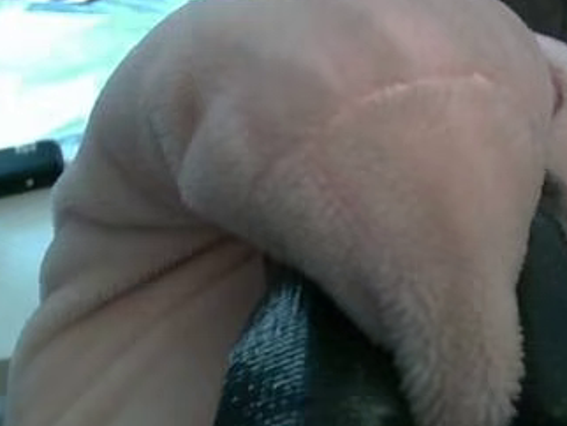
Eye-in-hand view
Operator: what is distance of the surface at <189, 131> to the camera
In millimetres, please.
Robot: Its depth is about 77 millimetres.
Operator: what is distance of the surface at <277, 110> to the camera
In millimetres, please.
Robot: Its depth is about 63 millimetres.
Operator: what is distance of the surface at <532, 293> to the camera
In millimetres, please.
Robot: Its depth is about 59 millimetres.
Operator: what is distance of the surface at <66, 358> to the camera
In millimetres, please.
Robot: Its depth is about 115 millimetres.
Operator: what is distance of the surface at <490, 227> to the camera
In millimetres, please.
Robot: Its depth is about 57 millimetres.
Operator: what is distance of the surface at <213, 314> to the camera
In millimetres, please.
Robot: Its depth is about 109 millimetres.
